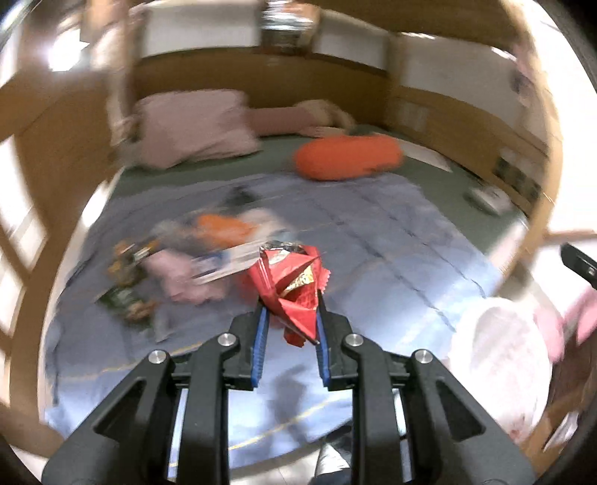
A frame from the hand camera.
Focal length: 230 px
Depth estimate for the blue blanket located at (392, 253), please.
about 0.46 metres
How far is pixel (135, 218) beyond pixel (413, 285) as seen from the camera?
about 0.09 metres
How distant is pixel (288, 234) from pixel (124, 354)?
about 0.34 metres
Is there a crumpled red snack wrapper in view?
yes
